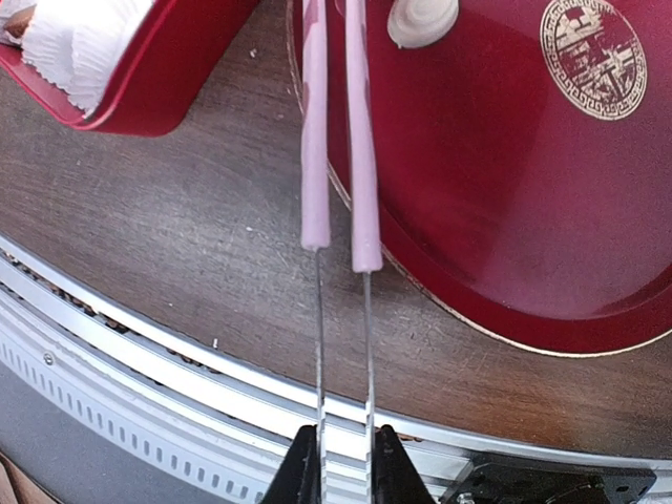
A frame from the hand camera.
Along the camera's viewing axis, the cream-white chocolate at 422,18 is 12.7 centimetres out.
From the lens, the red plate at 525,179 is about 14.9 centimetres away.
The 3D distance between the cream-white chocolate at 422,18 and the red plate at 525,179 comes to 8.6 centimetres.
From where the picture was taken, the red box at 158,63 is about 11.5 centimetres away.
The camera's distance to the point at 525,361 comes out to 17.1 centimetres.
The range from the camera to the point at 515,222 is 15.4 centimetres.
